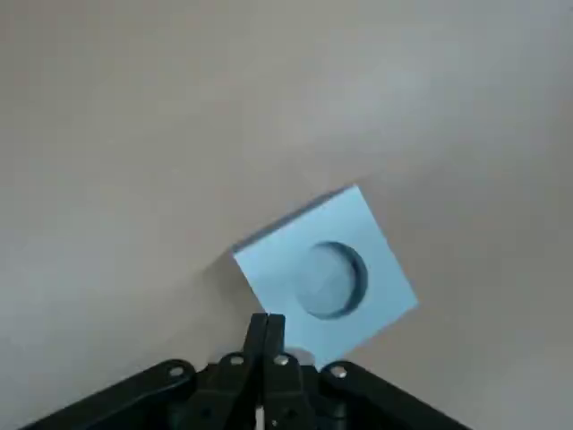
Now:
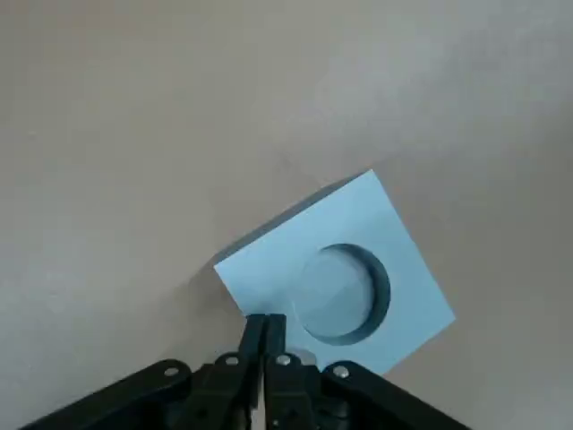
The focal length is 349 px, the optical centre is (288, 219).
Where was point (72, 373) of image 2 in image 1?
[112, 340]
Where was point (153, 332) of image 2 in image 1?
[178, 310]
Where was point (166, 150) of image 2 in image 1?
[193, 161]
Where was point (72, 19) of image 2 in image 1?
[122, 54]
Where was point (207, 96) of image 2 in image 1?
[227, 118]
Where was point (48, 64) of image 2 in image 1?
[101, 90]
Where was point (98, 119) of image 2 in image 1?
[139, 135]
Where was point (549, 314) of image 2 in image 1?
[508, 308]
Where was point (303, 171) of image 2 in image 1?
[304, 181]
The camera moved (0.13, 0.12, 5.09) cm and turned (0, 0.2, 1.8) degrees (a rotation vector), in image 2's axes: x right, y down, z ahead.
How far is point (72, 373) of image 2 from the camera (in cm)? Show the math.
Same point in image 1: (112, 340)
Lens distortion: small
With the camera's turn undone = (112, 340) rotated by (0, -0.2, -1.8) degrees = (114, 346)
Shift in x = 114 - 72 = 42 px
Pixels from centre = 114 - 288 = -174 px
Depth = (focal length * move right - pixels from centre * move ahead) / shift = (349 * 0.13 - (-174) * 5.09) / 42 = (45.37 - (-885.66)) / 42 = 931.03 / 42 = 22.2 cm
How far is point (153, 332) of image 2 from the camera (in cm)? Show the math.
Same point in image 1: (178, 310)
Lens distortion: small
With the camera's turn undone = (178, 310) rotated by (0, -0.2, -1.8) degrees = (180, 314)
Shift in x = 180 - 153 = 27 px
Pixels from centre = 180 - 288 = -108 px
Depth = (focal length * move right - pixels from centre * move ahead) / shift = (349 * 0.13 - (-108) * 5.09) / 27 = (45.37 - (-549.72)) / 27 = 595.09 / 27 = 22.0 cm
